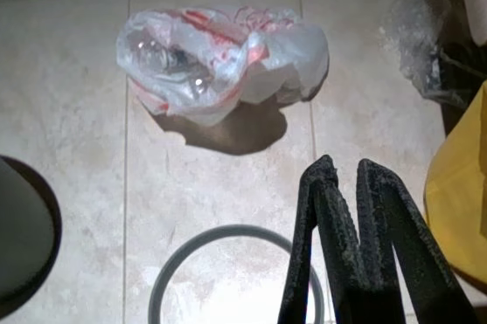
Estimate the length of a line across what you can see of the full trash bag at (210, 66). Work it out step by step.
Physical span: about 32.7 cm
Edges: (122, 68), (329, 65)
Apparent span = sqrt((329 - 122)^2 + (68 - 65)^2) = 207 px
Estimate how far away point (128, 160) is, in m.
0.907
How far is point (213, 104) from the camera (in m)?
0.709
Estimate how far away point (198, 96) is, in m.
0.780
